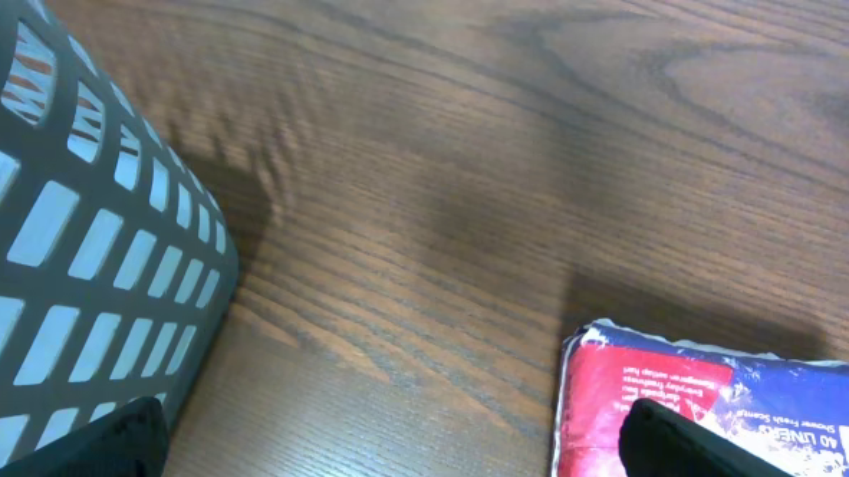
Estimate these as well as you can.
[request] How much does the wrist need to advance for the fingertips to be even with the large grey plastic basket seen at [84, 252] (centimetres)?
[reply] The large grey plastic basket seen at [84, 252] is 6.5 centimetres ahead.
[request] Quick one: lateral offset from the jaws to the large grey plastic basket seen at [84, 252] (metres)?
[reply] From here, 0.099 metres left.
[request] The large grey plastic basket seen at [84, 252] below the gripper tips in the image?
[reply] No.
